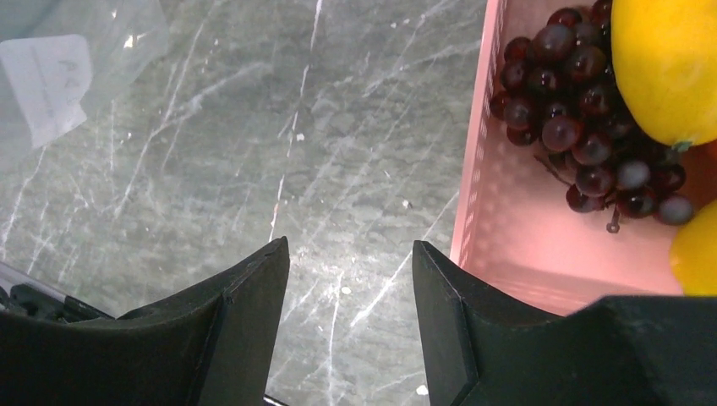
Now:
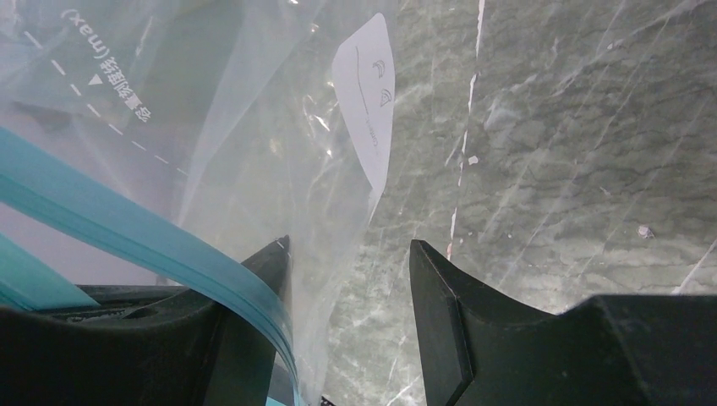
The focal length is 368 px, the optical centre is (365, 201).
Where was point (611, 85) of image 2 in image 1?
[399, 97]
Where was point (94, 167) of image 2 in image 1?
out of view
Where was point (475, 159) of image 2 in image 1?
[302, 136]
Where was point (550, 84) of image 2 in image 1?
[361, 86]
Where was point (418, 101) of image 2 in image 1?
[259, 76]
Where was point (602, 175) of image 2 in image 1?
[386, 162]
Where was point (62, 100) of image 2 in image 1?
out of view
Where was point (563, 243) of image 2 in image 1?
[357, 208]
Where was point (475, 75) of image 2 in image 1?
[308, 66]
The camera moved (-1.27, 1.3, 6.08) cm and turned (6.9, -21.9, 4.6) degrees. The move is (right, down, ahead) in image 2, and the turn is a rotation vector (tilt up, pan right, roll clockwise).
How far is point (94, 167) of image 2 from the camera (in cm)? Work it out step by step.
In image 1: out of view, so can't triangulate
Estimated depth ≈ 42.6 cm
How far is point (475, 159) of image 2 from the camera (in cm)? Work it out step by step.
In image 1: (302, 136)
Lens distortion: small
Without the rotation = (302, 136) rotated by (-6.9, 21.9, -4.6) degrees = (441, 181)
Parallax in x = 441 - 475 = -34 px
Pixels from centre = 441 - 365 = 76 px
Depth = (focal length · move right - pixels from centre · move ahead) / parallax = (368 · (-1.27) - 76 · 6.08) / (-34) = (-467.36 - 462.08) / (-34) = -929.44 / (-34) = 27.3 cm
